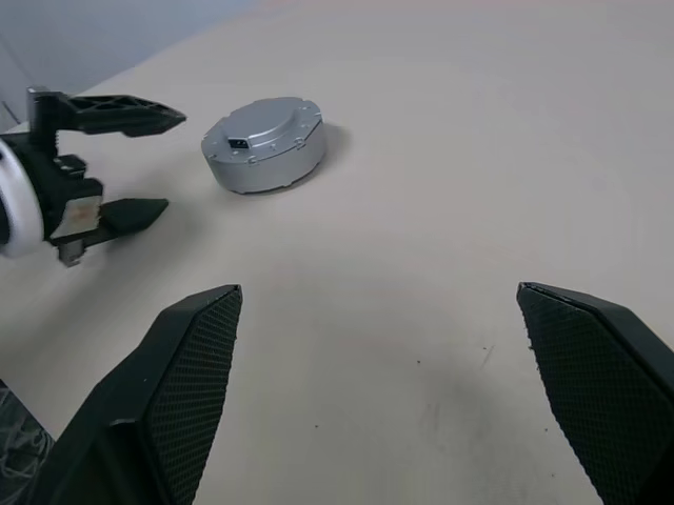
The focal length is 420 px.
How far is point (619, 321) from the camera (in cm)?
7.1
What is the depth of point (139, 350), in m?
0.07
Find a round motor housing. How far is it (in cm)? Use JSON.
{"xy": [268, 144], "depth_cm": 28.8}
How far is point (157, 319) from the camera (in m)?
0.07
